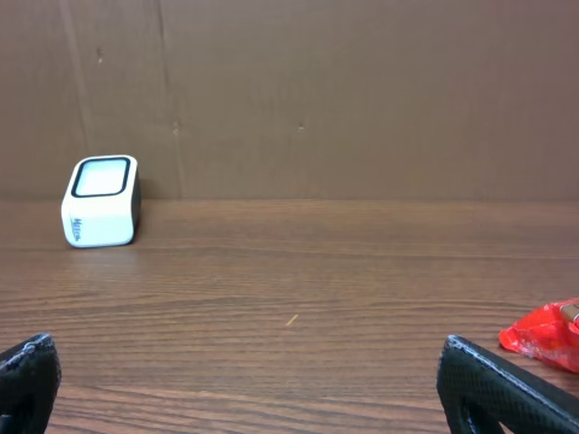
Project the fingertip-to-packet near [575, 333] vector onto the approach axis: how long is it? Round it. 0.15 metres
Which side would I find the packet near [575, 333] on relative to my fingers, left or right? right
